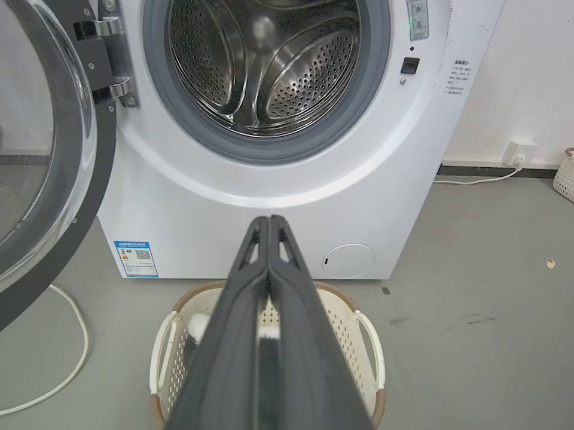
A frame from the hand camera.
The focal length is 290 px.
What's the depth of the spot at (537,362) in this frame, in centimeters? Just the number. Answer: 58.1
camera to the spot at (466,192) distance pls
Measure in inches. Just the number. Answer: 42.0
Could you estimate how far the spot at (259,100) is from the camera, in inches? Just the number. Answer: 30.0
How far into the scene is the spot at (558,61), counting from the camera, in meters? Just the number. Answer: 0.913
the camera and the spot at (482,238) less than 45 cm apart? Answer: nope
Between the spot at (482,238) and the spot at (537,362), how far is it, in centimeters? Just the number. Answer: 37.9
